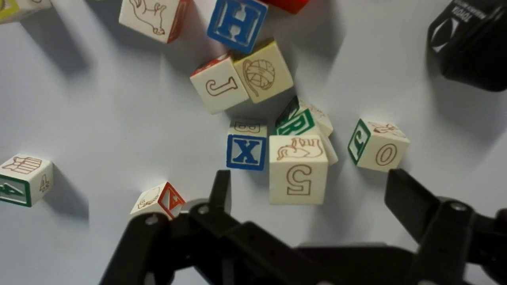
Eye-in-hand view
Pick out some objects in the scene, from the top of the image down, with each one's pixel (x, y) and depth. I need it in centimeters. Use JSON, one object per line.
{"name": "wooden alphabet block", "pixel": [161, 20], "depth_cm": 17.3}
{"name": "wooden alphabet block", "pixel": [237, 24], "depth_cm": 17.3}
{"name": "wooden alphabet block", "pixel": [264, 73], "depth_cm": 18.7}
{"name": "wooden alphabet block", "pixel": [220, 88], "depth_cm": 19.2}
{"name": "wooden alphabet block", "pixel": [296, 106], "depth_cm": 20.7}
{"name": "wooden alphabet block", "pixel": [303, 123], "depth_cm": 18.2}
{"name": "wooden alphabet block", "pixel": [374, 145], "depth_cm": 20.7}
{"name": "wooden alphabet block", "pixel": [246, 146], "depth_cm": 21.3}
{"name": "wooden alphabet block", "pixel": [298, 164], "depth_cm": 15.2}
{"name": "wooden alphabet block", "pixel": [25, 179], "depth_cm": 23.7}
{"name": "wooden alphabet block", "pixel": [163, 198], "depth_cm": 25.4}

